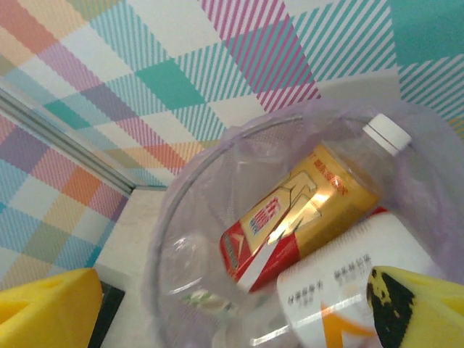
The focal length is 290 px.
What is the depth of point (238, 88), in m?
0.398
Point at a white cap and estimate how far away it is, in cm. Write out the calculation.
Pixel: (382, 130)
Opposite edges: (371, 120), (404, 148)
Span in the image = √((404 − 371)² + (148 − 120)²) = 43 px
Physical span ≈ 3.1 cm
Distance from the camera = focal length × physical span / span in the image = 290 × 3.1 / 43 = 20.9 cm
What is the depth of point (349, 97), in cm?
34.8
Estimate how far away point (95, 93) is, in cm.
53.0
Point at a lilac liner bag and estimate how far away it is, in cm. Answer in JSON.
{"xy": [222, 181], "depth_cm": 32.9}
